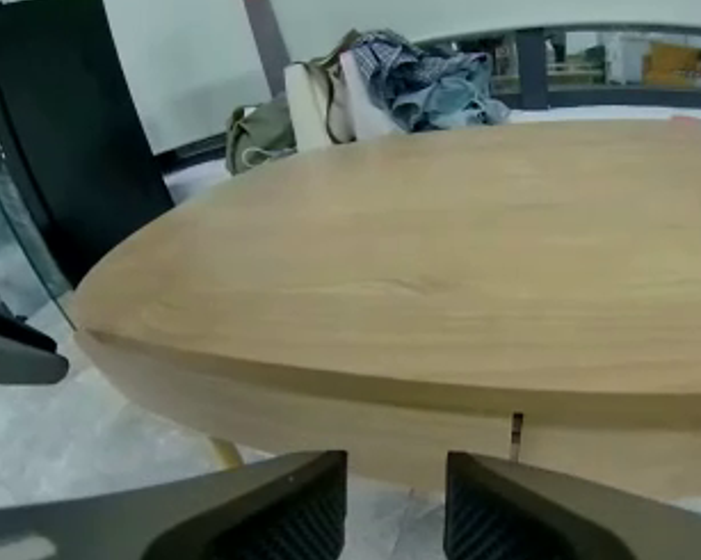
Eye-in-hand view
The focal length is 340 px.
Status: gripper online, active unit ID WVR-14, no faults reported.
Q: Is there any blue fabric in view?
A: Yes, there is some blue fabric in the pile at the back.
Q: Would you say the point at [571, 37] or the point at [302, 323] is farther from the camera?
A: The point at [571, 37]
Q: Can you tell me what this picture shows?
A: A bare, light wooden table with rounded edges fills most of the view, with clothes piled on something pale behind it and two dark gripper fingers in front.
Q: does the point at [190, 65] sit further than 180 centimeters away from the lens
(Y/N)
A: N
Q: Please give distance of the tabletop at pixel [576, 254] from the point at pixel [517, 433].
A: 9.7 centimeters
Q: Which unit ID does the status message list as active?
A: The active unit ID is WVR-14.
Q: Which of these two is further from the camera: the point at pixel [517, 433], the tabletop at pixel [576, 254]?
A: The tabletop
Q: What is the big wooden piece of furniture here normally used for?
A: Working, eating or putting things on
